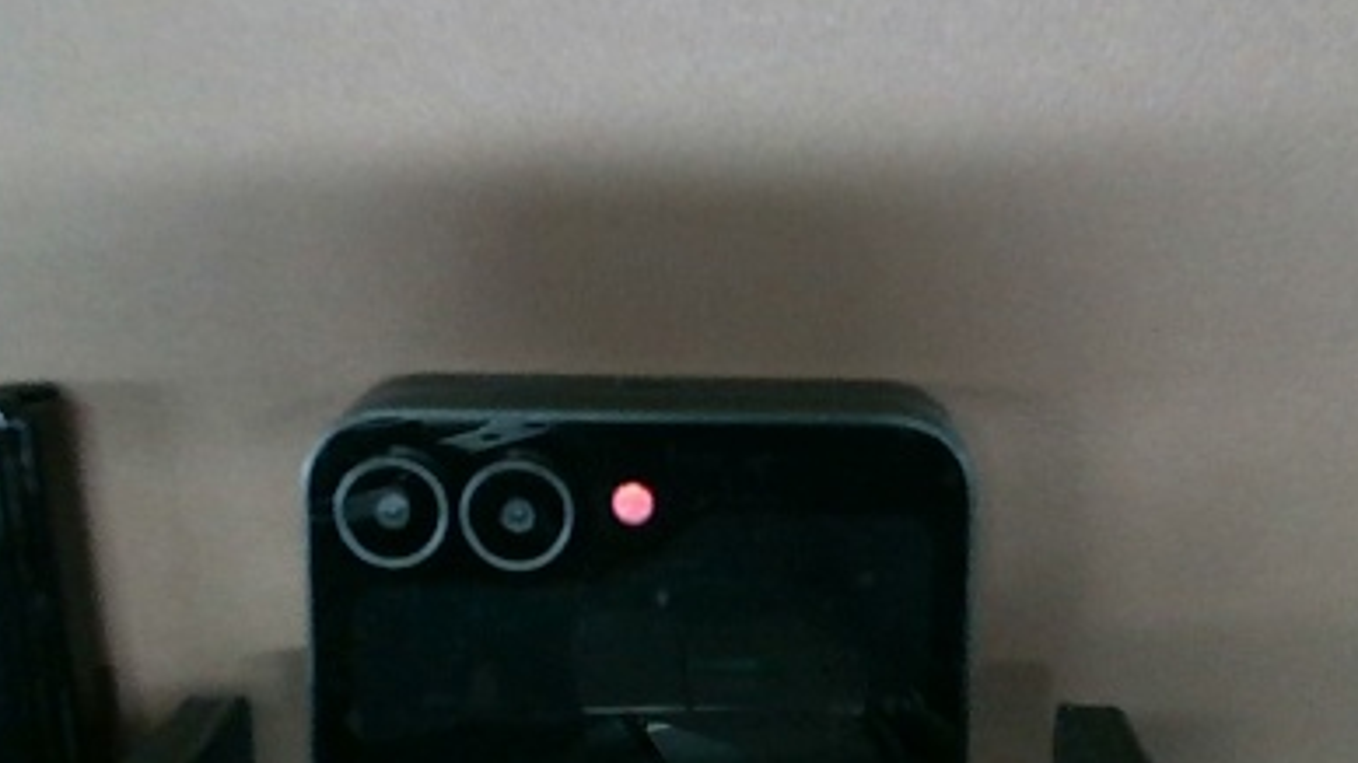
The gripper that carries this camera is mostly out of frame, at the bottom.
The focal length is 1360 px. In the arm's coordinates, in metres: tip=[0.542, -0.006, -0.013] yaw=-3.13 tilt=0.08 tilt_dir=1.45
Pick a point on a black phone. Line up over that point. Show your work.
Black phone: pixel (642, 624)
Going straight down, the gripper lands at: (657, 734)
Gap right in the picture ~ 0.001 m
Gap up in the picture ~ 0.025 m
Picture right, in the arm's axes = (cos(yaw), sin(yaw)) = (cos(-3.13), sin(-3.13)) = (-1.000, -0.012)
Picture up, in the arm's axes = (-sin(yaw), cos(yaw)) = (0.012, -1.000)
Move = gap right * picture right + gap up * picture up = 0.001 * (-1.000, -0.012) + 0.025 * (0.012, -1.000) = (-0.001, -0.025) m
New position = tip + move = (0.542, -0.006) + (-0.001, -0.025) = (0.541, -0.031) m
Distance to move = sqrt((-0.001)**2 + (-0.025)**2) = 0.025 m
Lined up before moving (within 0.02 m)? 0.025 >= 0.02, so no
